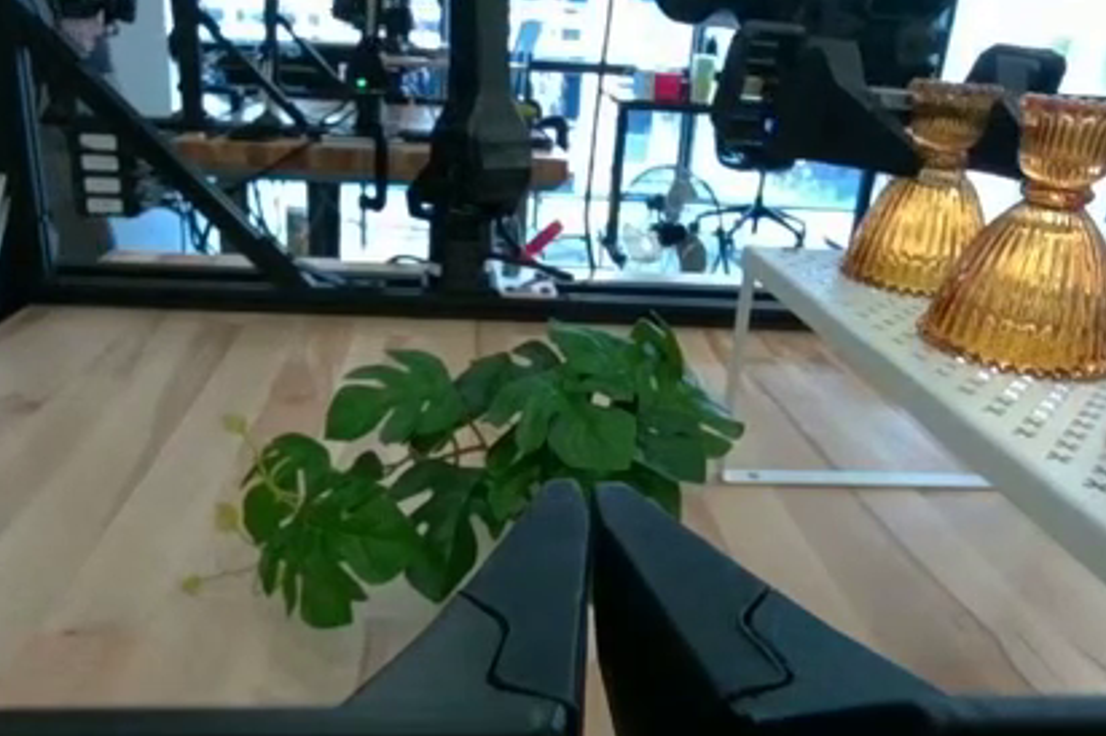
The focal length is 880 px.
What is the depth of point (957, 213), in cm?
39.0
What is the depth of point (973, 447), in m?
0.257
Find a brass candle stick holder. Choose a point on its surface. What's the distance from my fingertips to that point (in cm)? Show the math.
Where the fingertips would meet: pixel (608, 534), depth ≈ 10.9 cm
Brass candle stick holder: pixel (1018, 315), depth ≈ 30.0 cm
Forward = object depth − fingertip depth = 30.0 − 10.9 = 19.1 cm
Right of the fingertips ≈ 16.0 cm
Down from the fingertips ≈ -4.2 cm
Distance = √(forward² + right² + down²) = √(19.1² + 16.0² + (-4.2)²) = 25.3 cm
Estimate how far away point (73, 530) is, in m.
0.421
